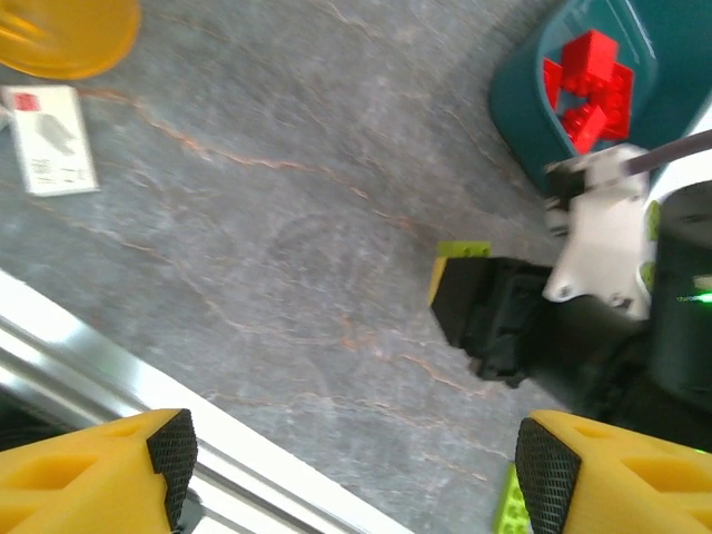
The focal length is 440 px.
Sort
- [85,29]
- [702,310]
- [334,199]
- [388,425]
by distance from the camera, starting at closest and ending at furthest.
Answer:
[702,310]
[85,29]
[334,199]
[388,425]

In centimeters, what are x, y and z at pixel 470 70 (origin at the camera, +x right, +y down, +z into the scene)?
(9.9, -16.4, 36.1)

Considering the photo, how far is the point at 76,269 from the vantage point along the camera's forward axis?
248mm

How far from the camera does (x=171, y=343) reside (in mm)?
271

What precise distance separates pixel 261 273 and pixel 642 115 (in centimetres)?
42.3

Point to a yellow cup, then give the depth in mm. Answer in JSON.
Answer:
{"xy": [66, 33], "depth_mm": 198}

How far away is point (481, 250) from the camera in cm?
35.9

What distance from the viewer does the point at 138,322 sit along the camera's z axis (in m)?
0.263

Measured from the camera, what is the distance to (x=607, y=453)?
0.070m

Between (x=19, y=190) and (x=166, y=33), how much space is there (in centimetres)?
12.5

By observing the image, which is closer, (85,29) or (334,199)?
(85,29)

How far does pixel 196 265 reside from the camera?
0.276 metres

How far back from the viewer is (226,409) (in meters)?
0.286

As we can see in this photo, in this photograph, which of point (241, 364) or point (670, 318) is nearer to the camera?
point (670, 318)

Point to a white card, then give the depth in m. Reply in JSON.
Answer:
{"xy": [50, 139], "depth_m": 0.228}

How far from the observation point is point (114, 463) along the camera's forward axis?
0.066 metres

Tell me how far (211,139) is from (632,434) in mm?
268

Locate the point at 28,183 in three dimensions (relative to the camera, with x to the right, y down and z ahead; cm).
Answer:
(-17.6, -4.7, 23.7)

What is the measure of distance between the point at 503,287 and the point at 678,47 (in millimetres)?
401
